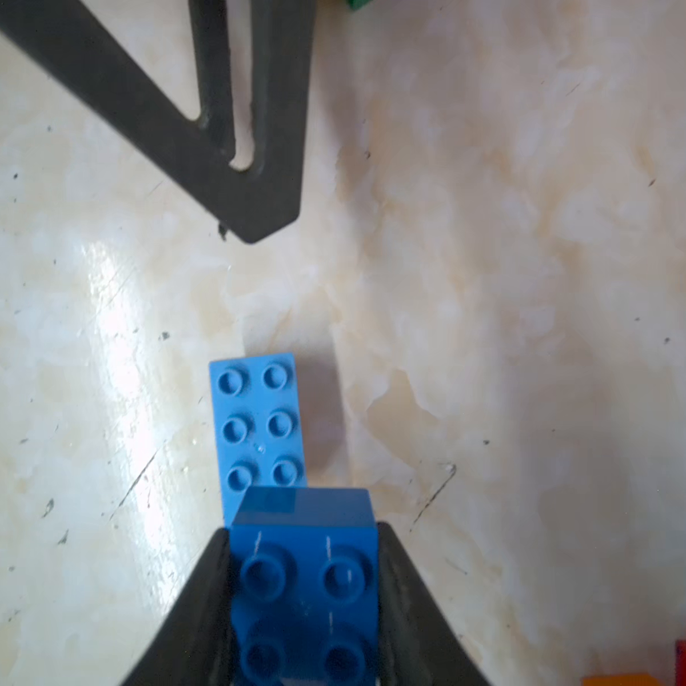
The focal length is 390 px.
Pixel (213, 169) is 10.5 cm above the table.
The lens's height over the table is 18.2 cm.
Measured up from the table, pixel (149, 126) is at 11.4 cm.
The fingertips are 8.5 cm off the table.
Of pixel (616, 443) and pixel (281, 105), pixel (616, 443) is lower.
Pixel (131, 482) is 0.0 cm above the table.
